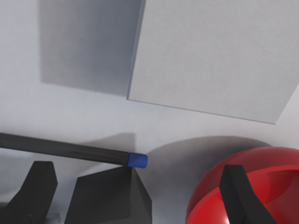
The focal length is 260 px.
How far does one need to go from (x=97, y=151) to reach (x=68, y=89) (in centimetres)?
3.9

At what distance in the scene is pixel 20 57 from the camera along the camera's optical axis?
125mm

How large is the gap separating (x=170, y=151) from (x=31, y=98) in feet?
0.271

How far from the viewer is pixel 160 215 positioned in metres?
0.192

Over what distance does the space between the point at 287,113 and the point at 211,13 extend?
9.3 cm

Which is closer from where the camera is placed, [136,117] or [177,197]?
[136,117]

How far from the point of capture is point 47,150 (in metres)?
0.146

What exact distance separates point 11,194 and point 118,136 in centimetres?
9.1

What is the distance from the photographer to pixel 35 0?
11.1cm

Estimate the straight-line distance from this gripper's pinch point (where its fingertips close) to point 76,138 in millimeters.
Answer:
58

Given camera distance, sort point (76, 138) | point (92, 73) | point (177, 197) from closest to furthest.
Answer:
point (92, 73)
point (76, 138)
point (177, 197)

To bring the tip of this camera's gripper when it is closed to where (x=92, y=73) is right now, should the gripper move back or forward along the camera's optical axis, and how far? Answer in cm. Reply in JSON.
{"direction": "forward", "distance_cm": 2.0}

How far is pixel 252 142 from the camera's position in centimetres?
15.4

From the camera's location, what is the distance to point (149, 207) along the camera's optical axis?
0.562ft

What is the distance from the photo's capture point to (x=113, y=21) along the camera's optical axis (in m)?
0.116

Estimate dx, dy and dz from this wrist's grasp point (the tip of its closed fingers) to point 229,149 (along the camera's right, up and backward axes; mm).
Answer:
(52, 4, -47)

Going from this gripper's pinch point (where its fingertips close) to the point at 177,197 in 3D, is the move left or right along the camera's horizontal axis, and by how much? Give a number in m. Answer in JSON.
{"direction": "right", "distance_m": 0.023}

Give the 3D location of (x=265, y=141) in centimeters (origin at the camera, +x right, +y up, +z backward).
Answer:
(6.8, -1.7, -15.4)

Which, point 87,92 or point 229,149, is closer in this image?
point 87,92

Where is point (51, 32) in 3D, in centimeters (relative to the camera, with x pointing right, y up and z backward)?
(-4.4, 3.6, -11.8)

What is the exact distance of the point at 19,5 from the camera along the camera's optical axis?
0.112 meters

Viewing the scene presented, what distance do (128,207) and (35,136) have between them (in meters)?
0.067

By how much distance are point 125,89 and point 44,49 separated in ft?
0.138

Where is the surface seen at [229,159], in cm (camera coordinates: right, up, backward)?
(4.1, -2.5, -13.5)

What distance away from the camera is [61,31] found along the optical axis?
11.8cm

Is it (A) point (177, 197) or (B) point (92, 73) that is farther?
(A) point (177, 197)

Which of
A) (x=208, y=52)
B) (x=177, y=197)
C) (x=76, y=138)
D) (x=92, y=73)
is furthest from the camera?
(x=177, y=197)
